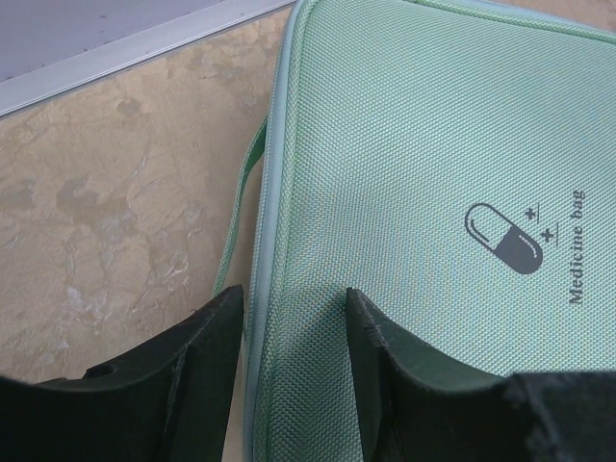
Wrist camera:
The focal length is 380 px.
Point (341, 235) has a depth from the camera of 15.6 cm.
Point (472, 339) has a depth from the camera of 15.6 cm.
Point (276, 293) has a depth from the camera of 14.2 cm.
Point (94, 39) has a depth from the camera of 24.0 cm.
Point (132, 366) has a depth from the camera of 7.4 cm.
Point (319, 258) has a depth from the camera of 15.2 cm.
